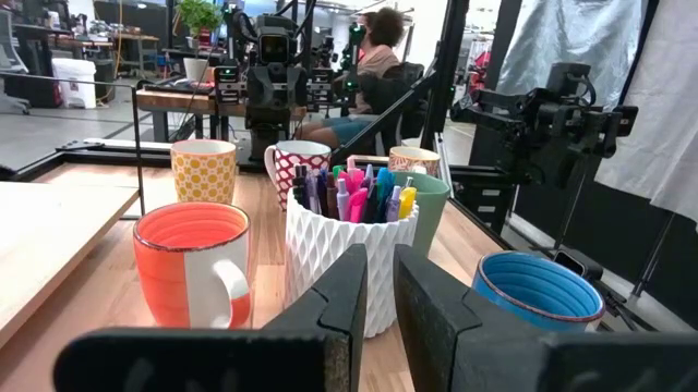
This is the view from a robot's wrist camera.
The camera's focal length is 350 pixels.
> Is the blue mug at column 527, row 283 right of the gripper or left of it?
Right.
> Homework: given the wrist camera view, must the robot's hand move up or down to point directly at the blue mug at column 527, row 283?
Down.
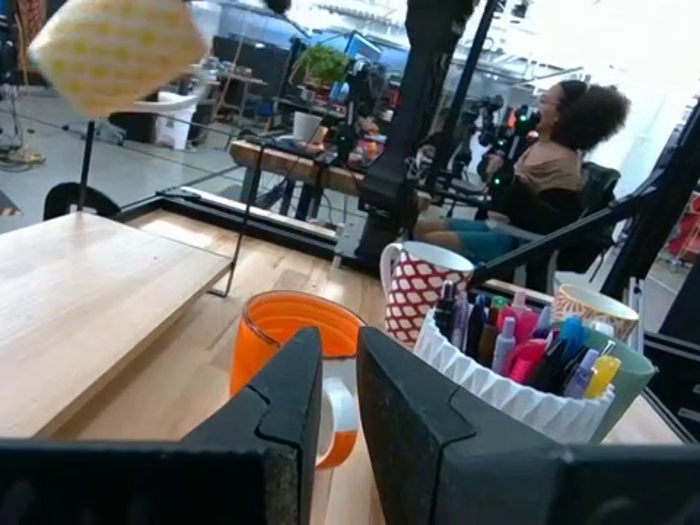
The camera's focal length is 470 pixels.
> Is the mug at column 419, row 264 right of the gripper or left of it?
Right.
